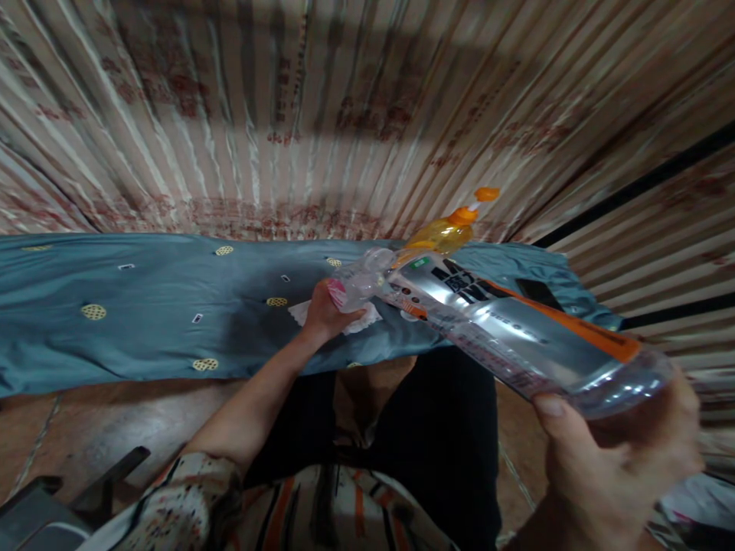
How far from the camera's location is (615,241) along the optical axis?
1081 mm

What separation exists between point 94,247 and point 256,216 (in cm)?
68.1

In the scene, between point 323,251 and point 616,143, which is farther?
point 616,143

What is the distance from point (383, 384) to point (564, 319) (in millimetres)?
765

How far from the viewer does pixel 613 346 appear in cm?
17.9

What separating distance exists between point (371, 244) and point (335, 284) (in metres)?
0.327

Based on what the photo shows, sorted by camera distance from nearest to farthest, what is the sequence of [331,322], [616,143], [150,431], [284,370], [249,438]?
[249,438] < [284,370] < [331,322] < [150,431] < [616,143]

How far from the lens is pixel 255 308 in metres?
0.418

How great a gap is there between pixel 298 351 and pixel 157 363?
219mm

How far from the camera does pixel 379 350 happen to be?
0.438 m

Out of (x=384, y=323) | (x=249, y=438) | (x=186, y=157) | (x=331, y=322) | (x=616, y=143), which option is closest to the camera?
(x=249, y=438)

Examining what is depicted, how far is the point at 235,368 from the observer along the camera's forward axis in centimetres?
34.0

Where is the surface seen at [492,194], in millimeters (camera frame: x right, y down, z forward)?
(167, -148, 390)

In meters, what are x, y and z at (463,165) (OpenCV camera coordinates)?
(0.335, -0.529, 1.005)

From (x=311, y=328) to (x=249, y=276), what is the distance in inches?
8.66

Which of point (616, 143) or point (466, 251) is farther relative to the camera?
point (616, 143)

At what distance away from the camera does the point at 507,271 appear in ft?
2.352

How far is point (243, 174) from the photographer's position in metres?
0.846

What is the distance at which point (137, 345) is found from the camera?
0.301 m

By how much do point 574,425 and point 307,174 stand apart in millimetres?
1054

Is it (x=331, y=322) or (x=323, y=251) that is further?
(x=323, y=251)

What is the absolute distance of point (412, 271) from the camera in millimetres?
237

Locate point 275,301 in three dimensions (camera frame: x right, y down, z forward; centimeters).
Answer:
(-17.6, 6.5, 44.0)
